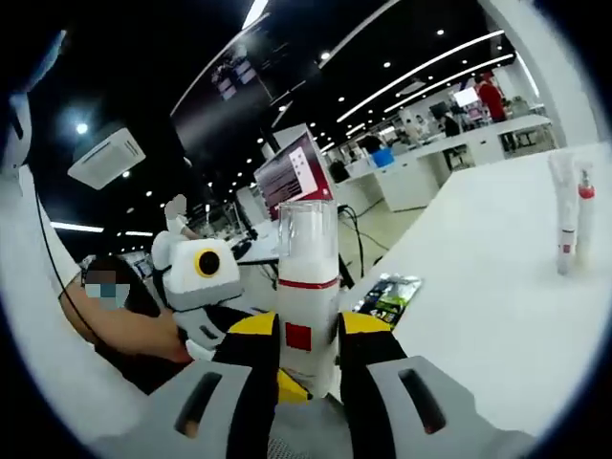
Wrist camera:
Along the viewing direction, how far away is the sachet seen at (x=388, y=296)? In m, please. around 0.380 m
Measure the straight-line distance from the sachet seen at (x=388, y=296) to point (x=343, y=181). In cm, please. around 346.8 cm
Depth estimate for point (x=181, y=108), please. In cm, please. around 61.5 cm
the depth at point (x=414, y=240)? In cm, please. around 54.0 cm
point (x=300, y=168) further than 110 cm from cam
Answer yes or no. no
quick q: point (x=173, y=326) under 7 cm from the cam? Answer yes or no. no
